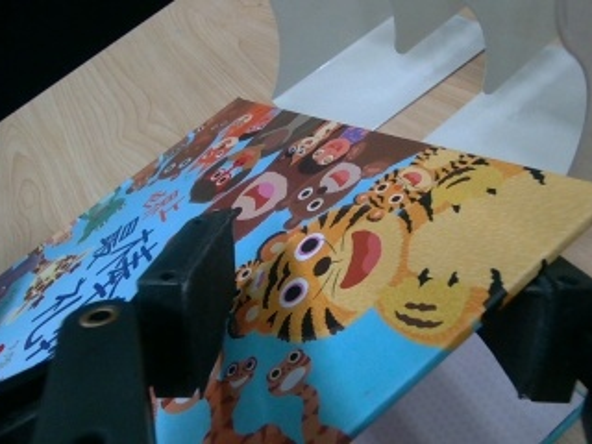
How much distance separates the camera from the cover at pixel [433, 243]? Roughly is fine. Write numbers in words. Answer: nine centimetres
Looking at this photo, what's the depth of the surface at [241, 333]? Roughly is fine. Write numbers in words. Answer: ten centimetres
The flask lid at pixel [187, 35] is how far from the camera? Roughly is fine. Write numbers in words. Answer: no flask lid in this image
